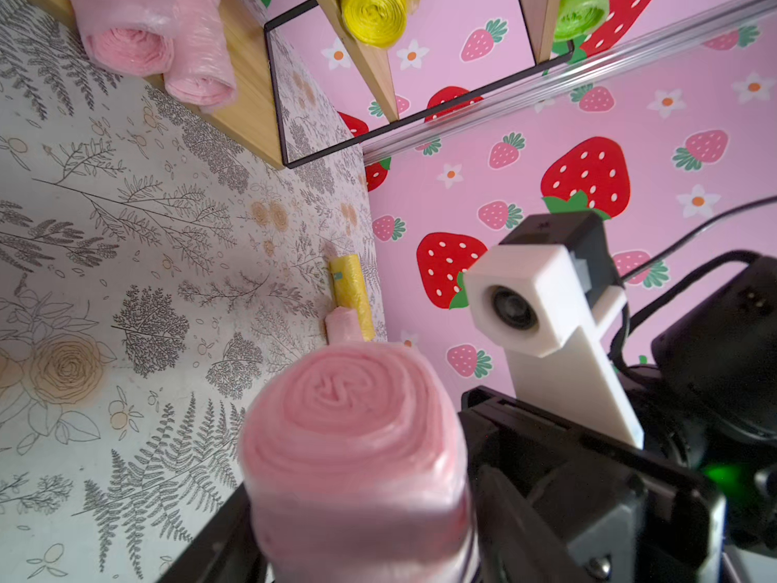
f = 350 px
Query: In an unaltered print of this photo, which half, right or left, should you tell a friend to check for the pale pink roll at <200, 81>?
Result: left
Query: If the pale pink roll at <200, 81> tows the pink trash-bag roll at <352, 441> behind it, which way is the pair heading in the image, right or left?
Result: left
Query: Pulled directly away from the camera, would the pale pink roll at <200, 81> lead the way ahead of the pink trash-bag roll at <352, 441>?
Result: yes
